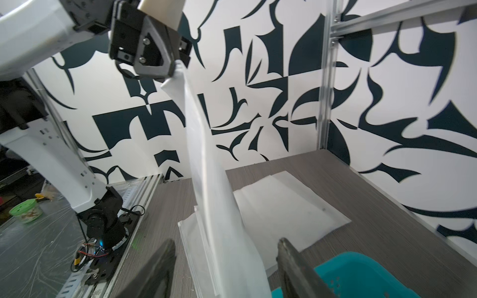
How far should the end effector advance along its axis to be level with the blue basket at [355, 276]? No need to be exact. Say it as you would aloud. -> eight centimetres
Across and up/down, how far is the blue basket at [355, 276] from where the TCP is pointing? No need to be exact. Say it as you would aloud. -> right: eighteen centimetres, down: eighteen centimetres
